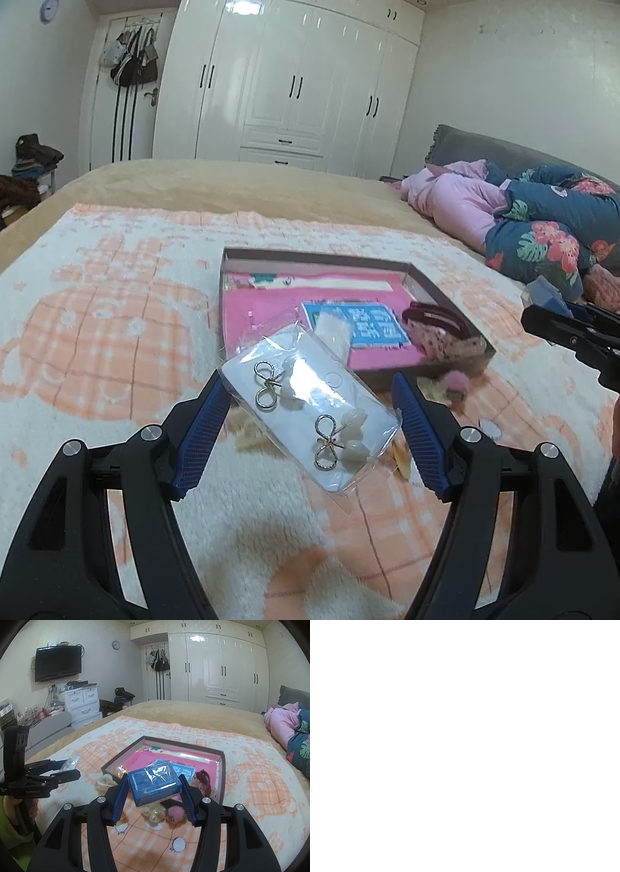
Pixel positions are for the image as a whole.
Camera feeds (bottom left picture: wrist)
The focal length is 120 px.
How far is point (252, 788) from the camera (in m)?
0.227
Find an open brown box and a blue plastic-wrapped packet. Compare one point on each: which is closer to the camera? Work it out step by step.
Open brown box: at (182, 744), depth ≈ 40.3 cm
Blue plastic-wrapped packet: at (155, 783), depth ≈ 9.5 cm
Depths: 9.5 < 40.3
Closer to the camera: blue plastic-wrapped packet
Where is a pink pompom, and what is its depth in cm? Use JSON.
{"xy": [175, 813], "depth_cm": 19.0}
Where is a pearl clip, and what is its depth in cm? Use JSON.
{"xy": [155, 815], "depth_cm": 19.7}
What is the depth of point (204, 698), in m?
2.264
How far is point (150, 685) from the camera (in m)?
3.124
